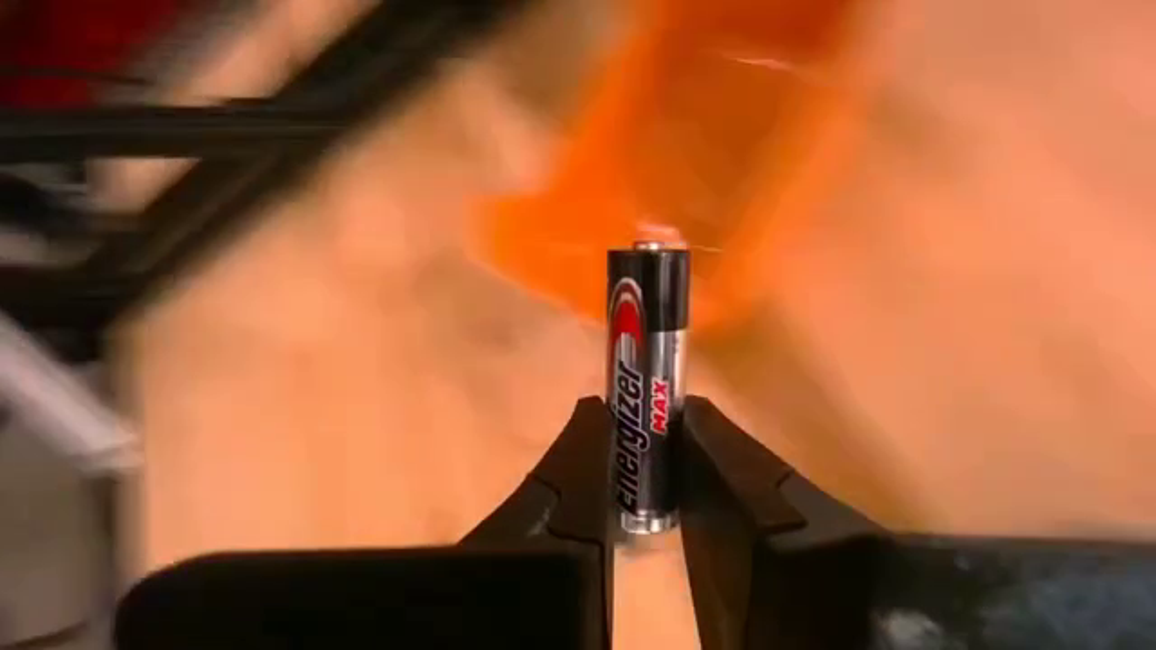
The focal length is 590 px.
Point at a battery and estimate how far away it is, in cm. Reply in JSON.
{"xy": [647, 269], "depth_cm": 9.5}
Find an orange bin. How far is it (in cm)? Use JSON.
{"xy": [708, 141], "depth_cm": 26.0}
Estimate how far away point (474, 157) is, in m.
0.321
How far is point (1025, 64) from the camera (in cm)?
21.5
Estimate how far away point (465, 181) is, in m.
0.319
